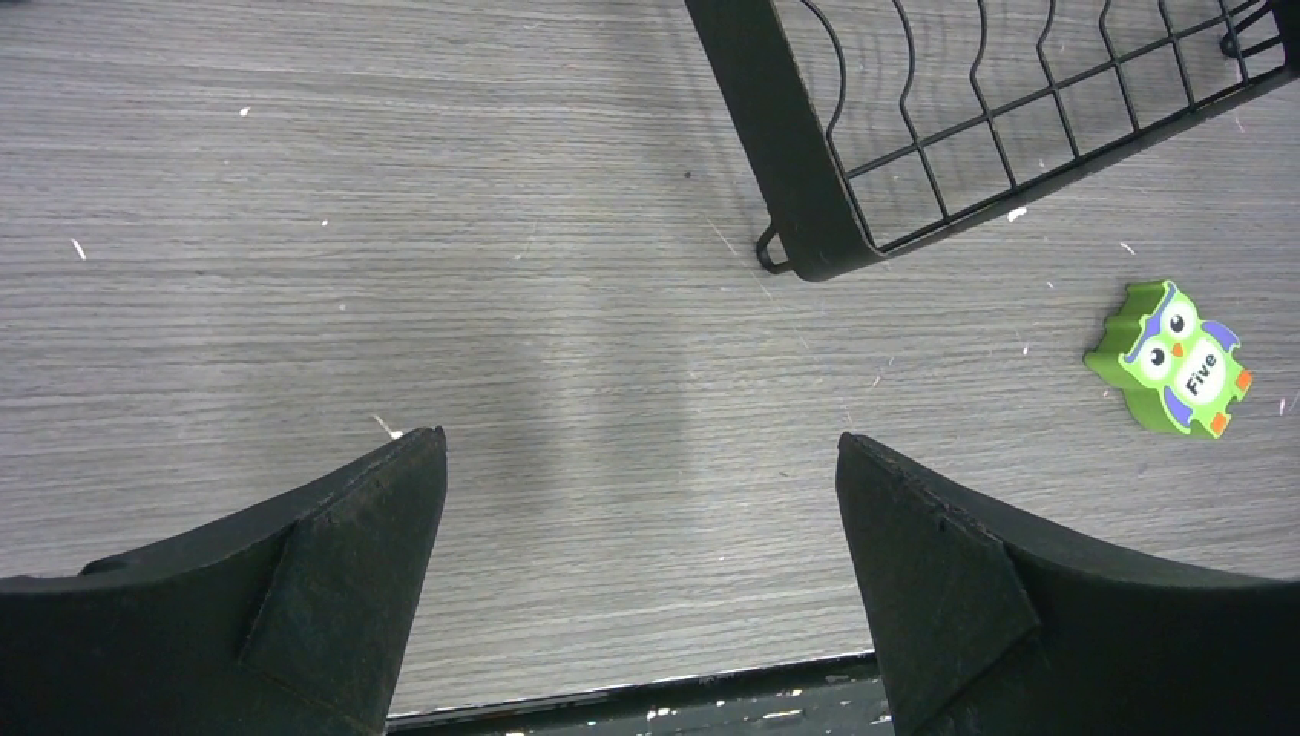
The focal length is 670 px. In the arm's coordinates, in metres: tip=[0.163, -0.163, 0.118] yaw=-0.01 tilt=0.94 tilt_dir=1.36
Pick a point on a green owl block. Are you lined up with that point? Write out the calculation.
Green owl block: pixel (1175, 356)
Spot straight below the gripper: (567, 430)
Offset right in the image: about 0.272 m
Offset up in the image: about 0.032 m
Image right, in the arm's axes = (cos(yaw), sin(yaw)) = (cos(-0.01), sin(-0.01)) = (1.000, -0.010)
Image up, in the arm's axes = (-sin(yaw), cos(yaw)) = (0.010, 1.000)
Move = offset right * image right + offset up * image up = 0.272 * (1.000, -0.010) + 0.032 * (0.010, 1.000) = (0.272, 0.029) m
New position = tip + move = (0.163, -0.163) + (0.272, 0.029) = (0.435, -0.134) m
Length of the move = sqrt(0.272^2 + 0.029^2) = 0.274 m
Lined up (within 0.02 m)? 0.274 >= 0.02, so no
